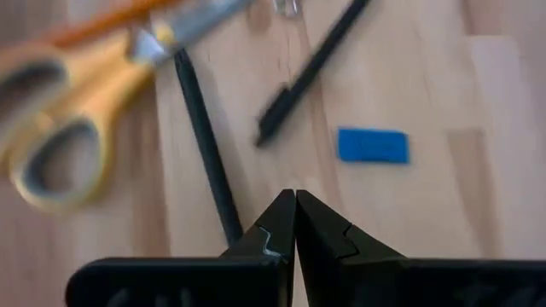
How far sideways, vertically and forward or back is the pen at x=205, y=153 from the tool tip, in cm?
Left by 4.8 cm / up by 0.5 cm / forward by 4.4 cm
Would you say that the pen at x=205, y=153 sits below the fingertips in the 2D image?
No
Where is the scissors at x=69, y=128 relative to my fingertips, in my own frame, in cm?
Left by 11.4 cm / up by 2.1 cm / forward by 3.7 cm
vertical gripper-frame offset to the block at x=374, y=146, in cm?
Up by 0.4 cm
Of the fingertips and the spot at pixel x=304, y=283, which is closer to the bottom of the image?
The spot at pixel x=304, y=283
